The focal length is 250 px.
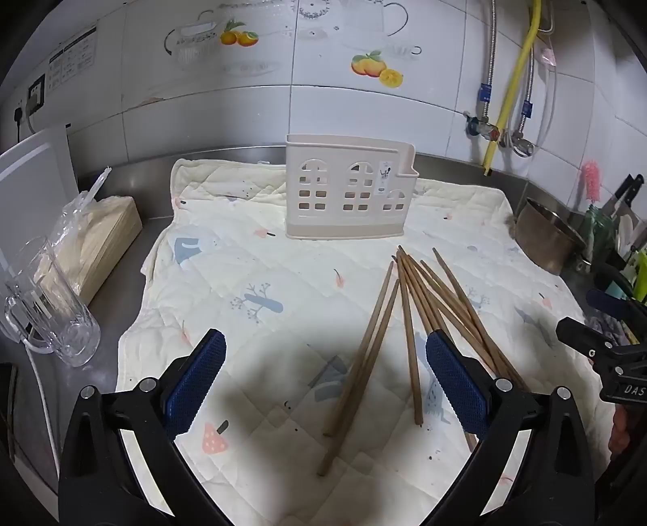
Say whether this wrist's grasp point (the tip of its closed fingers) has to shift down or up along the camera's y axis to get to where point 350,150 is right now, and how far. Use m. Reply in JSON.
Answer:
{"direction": "up", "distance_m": 0.172}

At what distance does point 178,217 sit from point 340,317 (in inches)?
12.41

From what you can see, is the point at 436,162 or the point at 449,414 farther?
the point at 436,162

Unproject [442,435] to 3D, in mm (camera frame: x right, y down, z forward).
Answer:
(98, 146, 154)

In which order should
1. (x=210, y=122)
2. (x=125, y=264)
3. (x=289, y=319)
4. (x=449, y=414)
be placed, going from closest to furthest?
(x=449, y=414), (x=289, y=319), (x=125, y=264), (x=210, y=122)

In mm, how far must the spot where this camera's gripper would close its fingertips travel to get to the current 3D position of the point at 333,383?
97

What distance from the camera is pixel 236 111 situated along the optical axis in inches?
13.79

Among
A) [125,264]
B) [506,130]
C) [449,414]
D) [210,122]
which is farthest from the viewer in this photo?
[506,130]

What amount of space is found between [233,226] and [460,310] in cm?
34.0

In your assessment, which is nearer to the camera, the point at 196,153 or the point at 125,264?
the point at 125,264

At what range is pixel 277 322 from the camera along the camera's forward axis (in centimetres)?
24.4

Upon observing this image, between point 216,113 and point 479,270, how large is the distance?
1.661 ft

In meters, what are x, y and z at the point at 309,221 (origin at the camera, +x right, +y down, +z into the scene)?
(-0.023, -0.057, 0.350)

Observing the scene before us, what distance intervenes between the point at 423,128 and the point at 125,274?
0.585 meters

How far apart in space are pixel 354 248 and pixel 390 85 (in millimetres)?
310

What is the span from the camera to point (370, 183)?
12.70 inches

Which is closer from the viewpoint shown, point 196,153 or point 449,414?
point 449,414

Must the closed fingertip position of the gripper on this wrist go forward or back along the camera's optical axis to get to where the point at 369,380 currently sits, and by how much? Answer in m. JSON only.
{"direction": "forward", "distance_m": 0.071}

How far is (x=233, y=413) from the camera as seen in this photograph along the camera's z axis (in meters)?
0.164

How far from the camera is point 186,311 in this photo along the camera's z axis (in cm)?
23.8

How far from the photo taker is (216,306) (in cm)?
25.1

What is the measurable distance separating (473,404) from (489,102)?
55.1 cm

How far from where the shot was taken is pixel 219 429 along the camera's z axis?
0.150 meters

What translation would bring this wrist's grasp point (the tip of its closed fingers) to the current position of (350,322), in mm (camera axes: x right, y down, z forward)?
(26, 29, 123)

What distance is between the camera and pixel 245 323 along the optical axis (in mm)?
239

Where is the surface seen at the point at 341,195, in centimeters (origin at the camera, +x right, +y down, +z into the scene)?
(2.2, -8.9, 32.9)

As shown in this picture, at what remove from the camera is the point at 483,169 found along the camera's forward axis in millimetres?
465
